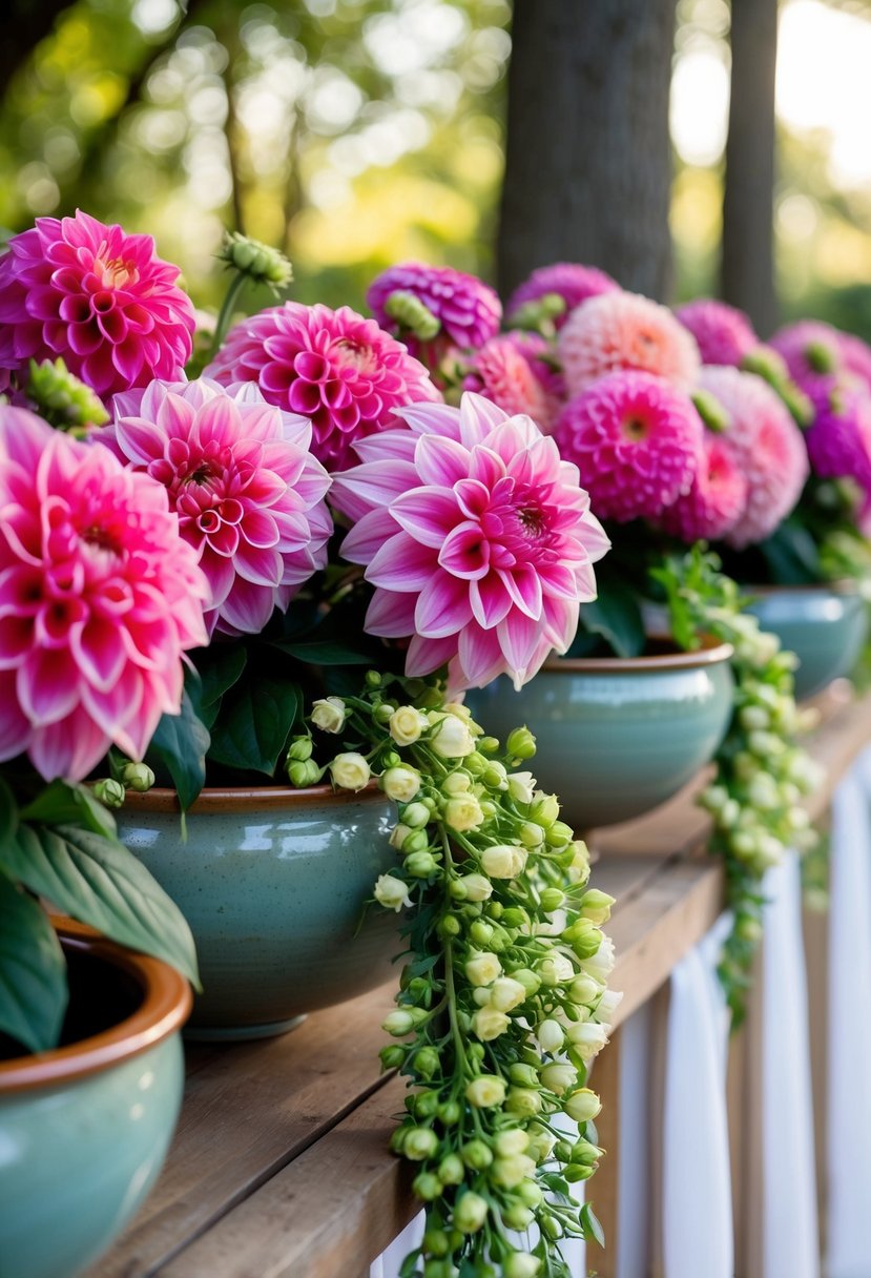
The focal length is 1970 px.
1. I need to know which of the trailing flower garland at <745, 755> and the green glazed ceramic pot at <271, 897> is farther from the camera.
The trailing flower garland.
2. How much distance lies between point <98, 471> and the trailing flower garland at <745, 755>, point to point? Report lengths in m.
1.03 metres.
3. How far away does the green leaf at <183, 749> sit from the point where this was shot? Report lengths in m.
1.14 metres.
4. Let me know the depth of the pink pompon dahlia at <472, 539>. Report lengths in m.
1.24 metres.
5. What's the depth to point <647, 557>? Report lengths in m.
1.82 metres.
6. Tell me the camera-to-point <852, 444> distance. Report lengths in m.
2.36 metres.
